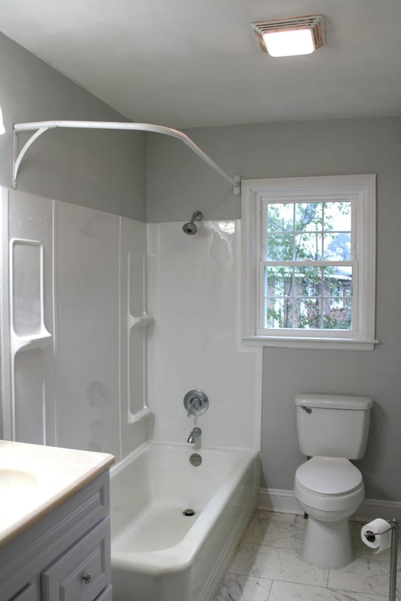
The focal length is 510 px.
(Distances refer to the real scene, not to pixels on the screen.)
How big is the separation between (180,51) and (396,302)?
6.20 feet

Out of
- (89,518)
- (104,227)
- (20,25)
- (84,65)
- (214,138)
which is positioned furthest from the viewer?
(214,138)

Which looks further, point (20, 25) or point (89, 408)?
point (89, 408)

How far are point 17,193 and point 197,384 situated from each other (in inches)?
72.2

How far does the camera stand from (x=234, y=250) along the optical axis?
3320 millimetres

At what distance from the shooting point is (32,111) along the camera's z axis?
7.18 feet

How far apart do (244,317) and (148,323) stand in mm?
655

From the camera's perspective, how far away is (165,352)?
3455mm

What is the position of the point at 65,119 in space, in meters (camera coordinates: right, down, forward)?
(-0.65, -0.88, 2.45)

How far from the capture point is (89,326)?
2.65 m

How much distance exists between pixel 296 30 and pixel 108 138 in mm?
1271

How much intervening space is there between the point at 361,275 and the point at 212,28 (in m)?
1.76

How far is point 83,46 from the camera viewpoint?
84.4 inches

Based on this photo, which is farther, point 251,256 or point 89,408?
point 251,256

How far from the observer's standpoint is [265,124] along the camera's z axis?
10.6ft

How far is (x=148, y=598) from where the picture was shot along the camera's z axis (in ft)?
6.56

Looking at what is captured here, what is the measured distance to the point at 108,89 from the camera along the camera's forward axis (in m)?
2.63

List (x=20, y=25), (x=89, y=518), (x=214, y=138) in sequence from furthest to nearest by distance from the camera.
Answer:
(x=214, y=138) > (x=20, y=25) > (x=89, y=518)

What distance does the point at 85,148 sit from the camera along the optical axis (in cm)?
263

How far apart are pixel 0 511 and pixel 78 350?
4.26 feet

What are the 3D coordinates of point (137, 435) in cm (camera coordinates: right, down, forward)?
(-41, 87, 329)

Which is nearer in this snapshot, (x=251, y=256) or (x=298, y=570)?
(x=298, y=570)

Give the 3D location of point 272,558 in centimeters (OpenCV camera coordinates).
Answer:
(39, 139, 274)
